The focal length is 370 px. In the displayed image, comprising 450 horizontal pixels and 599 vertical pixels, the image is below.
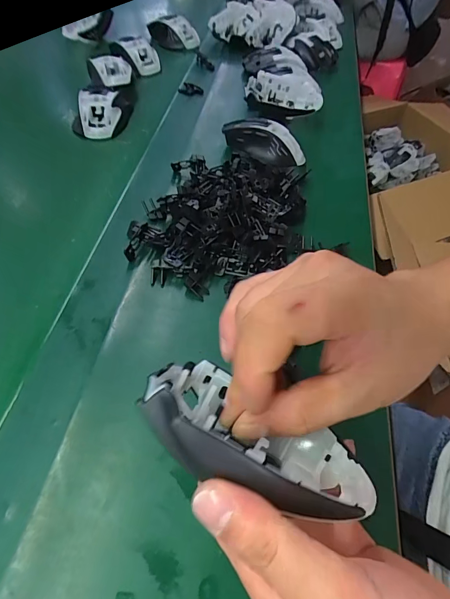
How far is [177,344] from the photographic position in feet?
1.101

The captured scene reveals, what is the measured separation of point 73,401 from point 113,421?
3.6 centimetres

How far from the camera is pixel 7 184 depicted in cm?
124.2

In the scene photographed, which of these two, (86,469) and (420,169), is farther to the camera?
(420,169)

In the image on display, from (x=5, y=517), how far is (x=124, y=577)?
8.8 centimetres

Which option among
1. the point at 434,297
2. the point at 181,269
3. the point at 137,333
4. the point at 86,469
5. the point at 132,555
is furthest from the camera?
the point at 181,269

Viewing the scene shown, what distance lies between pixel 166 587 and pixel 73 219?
4.430 ft

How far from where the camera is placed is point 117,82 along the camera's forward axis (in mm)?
532

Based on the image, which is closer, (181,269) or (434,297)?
(434,297)

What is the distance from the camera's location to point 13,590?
22.5 centimetres

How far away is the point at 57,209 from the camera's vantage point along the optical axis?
134.0 cm

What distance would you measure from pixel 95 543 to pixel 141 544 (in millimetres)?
30

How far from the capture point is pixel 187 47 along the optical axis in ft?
2.197

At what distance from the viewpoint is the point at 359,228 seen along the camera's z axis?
53.8cm

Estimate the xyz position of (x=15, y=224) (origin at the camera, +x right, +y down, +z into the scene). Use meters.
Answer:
(-0.766, -0.274, 1.353)

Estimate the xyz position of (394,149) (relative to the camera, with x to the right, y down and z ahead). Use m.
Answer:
(0.522, -0.463, 1.144)

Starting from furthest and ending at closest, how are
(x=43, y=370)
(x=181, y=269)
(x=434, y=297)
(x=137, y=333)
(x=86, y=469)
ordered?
(x=181, y=269), (x=137, y=333), (x=43, y=370), (x=86, y=469), (x=434, y=297)

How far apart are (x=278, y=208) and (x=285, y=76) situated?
0.277 metres

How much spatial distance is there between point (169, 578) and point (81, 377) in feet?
0.517

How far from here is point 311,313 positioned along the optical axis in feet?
0.512

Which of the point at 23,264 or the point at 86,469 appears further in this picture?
the point at 23,264

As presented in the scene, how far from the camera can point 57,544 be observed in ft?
0.787

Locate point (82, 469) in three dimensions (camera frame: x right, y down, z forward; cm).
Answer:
(-10.3, 12.3, 26.8)
